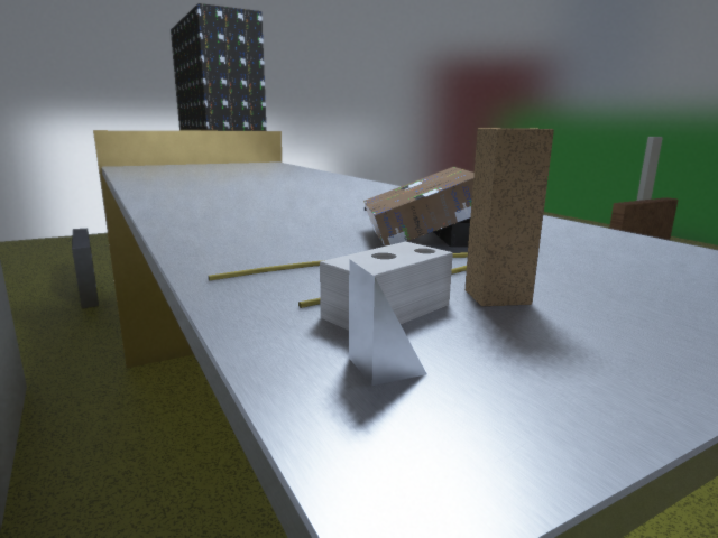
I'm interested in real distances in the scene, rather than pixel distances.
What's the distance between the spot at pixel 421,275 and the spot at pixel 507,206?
Approx. 0.097 m
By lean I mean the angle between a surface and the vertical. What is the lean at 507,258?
Approx. 0 deg
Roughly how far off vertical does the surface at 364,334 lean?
Approx. 0 deg
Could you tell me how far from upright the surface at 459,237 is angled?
Approx. 0 deg
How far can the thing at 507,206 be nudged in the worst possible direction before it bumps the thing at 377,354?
Approx. 0.120 m
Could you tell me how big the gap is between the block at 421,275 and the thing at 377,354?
Approx. 0.025 m
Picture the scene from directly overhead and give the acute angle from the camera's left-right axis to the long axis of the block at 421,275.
Approx. 44 deg
